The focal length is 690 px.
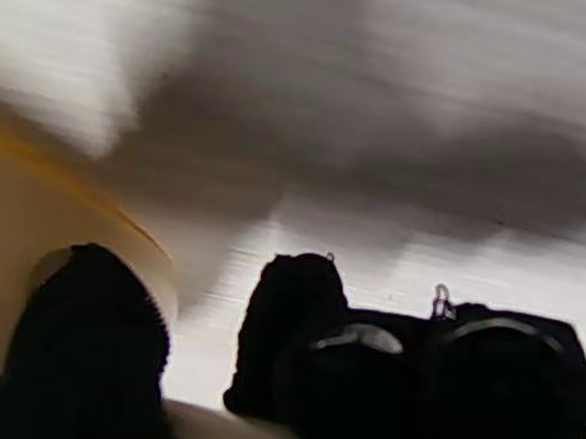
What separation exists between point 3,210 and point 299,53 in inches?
2.07

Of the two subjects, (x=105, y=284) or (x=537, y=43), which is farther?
(x=105, y=284)

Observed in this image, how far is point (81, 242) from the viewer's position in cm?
12.1

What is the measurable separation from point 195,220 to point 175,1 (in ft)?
0.23

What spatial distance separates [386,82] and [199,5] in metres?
0.02

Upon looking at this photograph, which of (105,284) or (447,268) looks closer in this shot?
(105,284)

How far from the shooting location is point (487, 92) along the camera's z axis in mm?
82

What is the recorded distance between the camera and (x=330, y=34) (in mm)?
81

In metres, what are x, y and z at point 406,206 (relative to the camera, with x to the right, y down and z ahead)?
(0.020, -0.002, 0.117)

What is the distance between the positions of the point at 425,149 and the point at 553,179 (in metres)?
0.02

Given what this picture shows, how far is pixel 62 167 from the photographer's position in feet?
0.46

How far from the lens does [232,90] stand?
9.9 cm

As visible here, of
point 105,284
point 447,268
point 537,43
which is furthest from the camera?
point 447,268

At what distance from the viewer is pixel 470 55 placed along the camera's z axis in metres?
0.08

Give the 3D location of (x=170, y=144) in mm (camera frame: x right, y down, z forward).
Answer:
(-19, -12, 120)

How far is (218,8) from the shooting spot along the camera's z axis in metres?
0.08

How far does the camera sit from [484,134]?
0.09 meters

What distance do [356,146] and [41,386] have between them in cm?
5.3

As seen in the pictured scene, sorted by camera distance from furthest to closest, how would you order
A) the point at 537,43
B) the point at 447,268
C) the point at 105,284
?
1. the point at 447,268
2. the point at 105,284
3. the point at 537,43

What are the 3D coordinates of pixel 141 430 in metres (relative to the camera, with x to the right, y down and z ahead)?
(-0.015, 0.022, 0.073)

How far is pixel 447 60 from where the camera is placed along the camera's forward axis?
78 mm

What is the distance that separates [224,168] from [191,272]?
66 mm
